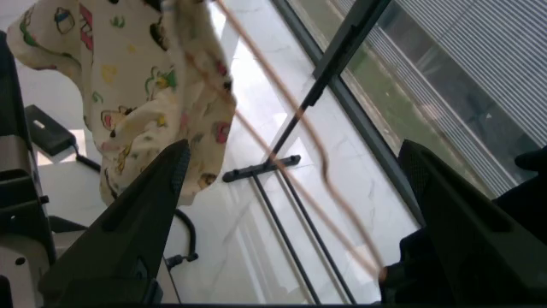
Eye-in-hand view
> Could you estimate how far pixel <367, 163> is from the camera (metres)? Leave out the unit.
1.6
> Compare pixel <386, 163> with pixel <247, 245>: which one is closer to the camera?
pixel <247, 245>
> Give me the difference in range between pixel <253, 32> and pixel <341, 169>, the first being farther. Use metres. Leave out the unit.
0.4
> Under 0.76 m from the camera, pixel <484, 136>? (Y/N)
N
